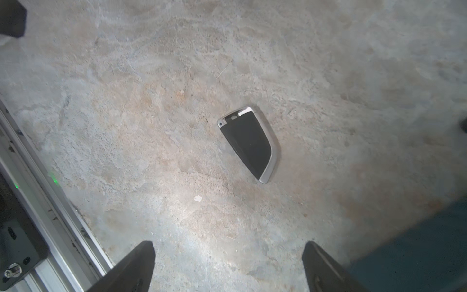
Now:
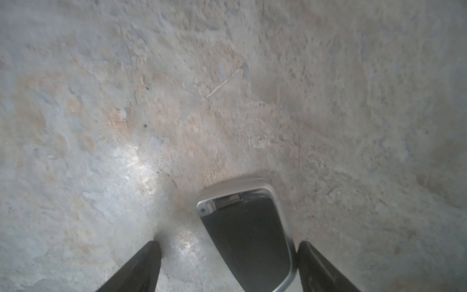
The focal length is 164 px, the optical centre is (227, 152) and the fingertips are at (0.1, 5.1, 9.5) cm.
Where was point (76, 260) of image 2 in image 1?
[161, 169]
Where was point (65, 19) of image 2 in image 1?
[160, 60]
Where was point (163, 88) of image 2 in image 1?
[198, 77]
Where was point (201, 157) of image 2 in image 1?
[218, 105]
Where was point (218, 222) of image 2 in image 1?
[228, 128]
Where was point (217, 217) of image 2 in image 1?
[228, 126]
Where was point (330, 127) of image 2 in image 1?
[280, 79]
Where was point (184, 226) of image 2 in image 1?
[213, 143]
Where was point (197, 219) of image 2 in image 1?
[220, 138]
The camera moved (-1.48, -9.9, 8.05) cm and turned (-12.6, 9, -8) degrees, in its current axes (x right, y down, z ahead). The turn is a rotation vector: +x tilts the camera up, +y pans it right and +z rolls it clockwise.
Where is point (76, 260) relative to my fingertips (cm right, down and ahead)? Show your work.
Match in image 1: (161, 169)
Lens distortion: small
With the camera's turn undone = (161, 169) rotated by (12.6, -9, 8) degrees = (129, 121)
Parallax in y = 121 − 260 = -139 px
Pixels from centre = 121 − 152 = -31 px
Depth = (focal length × move down − pixels from centre × move ahead) / parallax = (164 × (-9.9) − (-31) × 8.05) / (-139) = (-1623.6 − (-249.55)) / (-139) = -1374.05 / (-139) = 9.9 cm
Right of the camera ≈ -9.1 cm
Down from the camera ≈ 6.1 cm
From the fingertips = (right, down, depth) − fingertips = (-9.1, 6.1, 9.9) − (0.1, 5.1, 9.5) = (-9.2, 1.0, 0.4) cm
Is that point where the fingertips would close? no
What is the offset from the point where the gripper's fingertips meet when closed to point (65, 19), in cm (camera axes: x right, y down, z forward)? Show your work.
Match in image 1: (160, 60)
Lens distortion: small
With the camera's turn undone = (160, 60) rotated by (12.6, -9, 8) degrees = (132, -20)
Parallax in x = 132 − 65 = 67 px
Pixels from centre = 132 − 227 = -95 px
Depth = (focal length × move right − pixels from centre × move ahead) / parallax = (164 × (-1.48) − (-95) × 8.05) / 67 = (-242.72 − (-764.75)) / 67 = 522.03 / 67 = 7.8 cm
Right of the camera ≈ -7.7 cm
Down from the camera ≈ -5.9 cm
From the fingertips = (right, down, depth) − fingertips = (-7.7, -5.9, 7.8) − (0.1, 5.1, 9.5) = (-7.8, -11.0, -1.7) cm
Is that point where the fingertips would close? no
